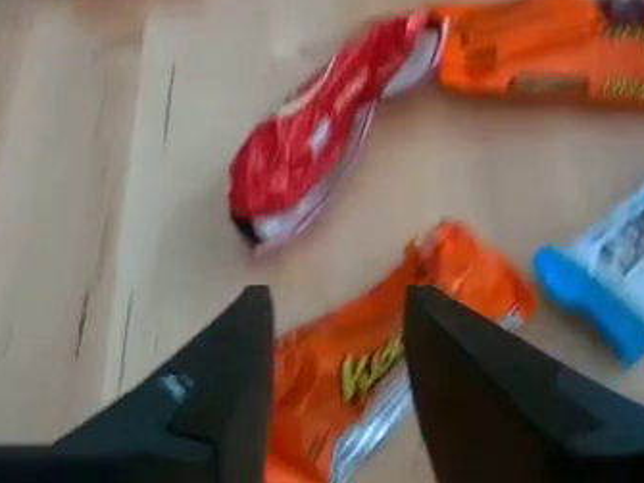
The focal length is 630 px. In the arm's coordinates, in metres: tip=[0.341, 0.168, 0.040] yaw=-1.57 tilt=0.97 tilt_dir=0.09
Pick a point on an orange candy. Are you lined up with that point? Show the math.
Orange candy: at (354, 374)
Going straight down, the gripper lands at: (363, 378)
Error right in the picture ≈ -0.002 m
Error up in the picture ≈ 0.001 m
Picture right, in the arm's axes = (cos(yaw), sin(yaw)) = (cos(-1.57), sin(-1.57)) = (0.001, -1.000)
Picture up, in the arm's axes = (-sin(yaw), cos(yaw)) = (1.000, 0.001)
Move = error right * picture right + error up * picture up = -0.002 * (0.001, -1.000) + 0.001 * (1.000, 0.001) = (0.001, 0.002) m
Target = tip + move = (0.341, 0.168) + (0.001, 0.002) = (0.342, 0.170) m
Length of the move = sqrt(0.001^2 + 0.002^2) = 0.002 m
Lined up (within 0.02 m)? 0.002 < 0.02, so yes
